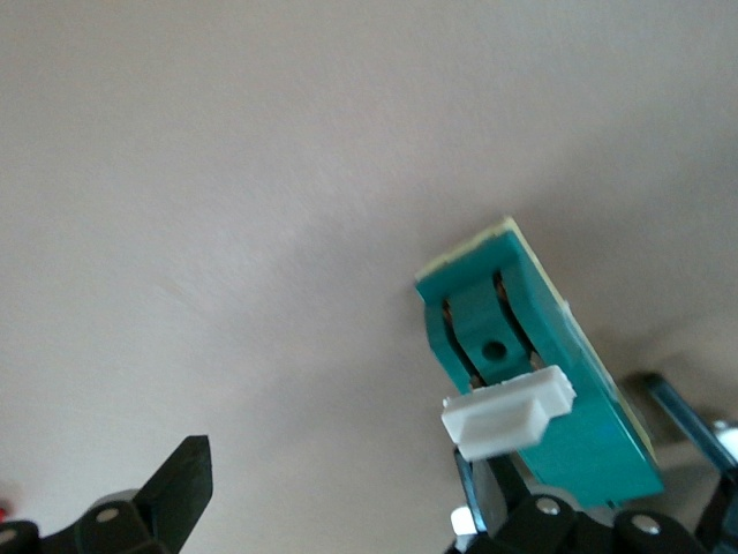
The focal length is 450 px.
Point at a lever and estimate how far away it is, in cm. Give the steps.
Position in the image: (506, 419)
Opposite edges: (449, 434), (575, 396)
Size in the image = √((575 - 449)² + (434 - 396)²) = 132 px
True size ≈ 4.2 cm
Distance = focal length · true size / size in the image = 450 · 4.2 / 132 = 14.3 cm
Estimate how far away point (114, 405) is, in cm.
30.4
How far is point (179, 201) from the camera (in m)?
0.228
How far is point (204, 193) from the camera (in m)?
0.222
